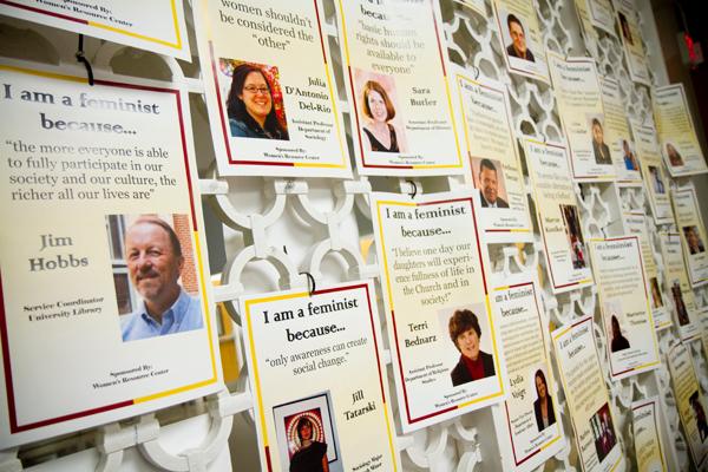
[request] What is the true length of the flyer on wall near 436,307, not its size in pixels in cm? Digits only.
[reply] 27.5
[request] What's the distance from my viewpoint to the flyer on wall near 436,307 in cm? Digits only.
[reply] 80.4
